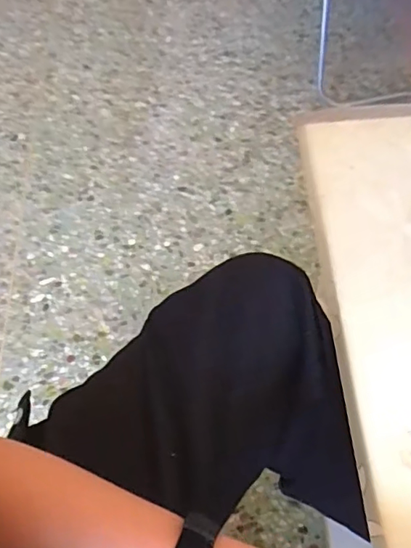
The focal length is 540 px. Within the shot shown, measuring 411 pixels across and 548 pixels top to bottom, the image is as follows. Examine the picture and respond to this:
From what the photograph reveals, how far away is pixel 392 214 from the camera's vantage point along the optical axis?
0.532 m

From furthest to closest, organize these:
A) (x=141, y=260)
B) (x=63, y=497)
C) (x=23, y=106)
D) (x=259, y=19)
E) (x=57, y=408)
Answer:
(x=259, y=19) > (x=23, y=106) > (x=141, y=260) > (x=57, y=408) > (x=63, y=497)

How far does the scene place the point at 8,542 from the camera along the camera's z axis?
295 millimetres

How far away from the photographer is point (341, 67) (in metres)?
1.391

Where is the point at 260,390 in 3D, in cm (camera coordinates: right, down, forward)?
(5.1, 10.8, 48.1)

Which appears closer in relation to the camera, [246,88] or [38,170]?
[38,170]

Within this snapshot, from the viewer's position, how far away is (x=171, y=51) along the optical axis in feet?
4.771

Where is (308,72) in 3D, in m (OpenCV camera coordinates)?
(0.252, -0.470, 1.362)

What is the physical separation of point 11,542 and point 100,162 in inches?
39.66

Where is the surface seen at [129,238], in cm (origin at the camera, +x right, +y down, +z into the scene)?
(-14.3, -6.1, 107.8)

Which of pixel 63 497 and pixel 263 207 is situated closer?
pixel 63 497

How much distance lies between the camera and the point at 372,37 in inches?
56.01

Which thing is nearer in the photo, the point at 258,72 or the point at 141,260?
the point at 141,260

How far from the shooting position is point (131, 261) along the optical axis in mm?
1041

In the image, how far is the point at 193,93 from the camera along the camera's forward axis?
136.5 cm

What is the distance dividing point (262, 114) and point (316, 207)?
816 mm

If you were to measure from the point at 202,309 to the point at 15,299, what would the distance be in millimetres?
631

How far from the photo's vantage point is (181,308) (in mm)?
477

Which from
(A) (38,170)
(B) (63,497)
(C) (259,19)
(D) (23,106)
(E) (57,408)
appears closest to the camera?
(B) (63,497)

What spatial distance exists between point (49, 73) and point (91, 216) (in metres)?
0.485

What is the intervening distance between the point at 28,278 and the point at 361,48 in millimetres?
1007

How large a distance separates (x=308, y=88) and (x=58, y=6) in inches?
28.68

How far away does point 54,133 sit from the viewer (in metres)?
1.313
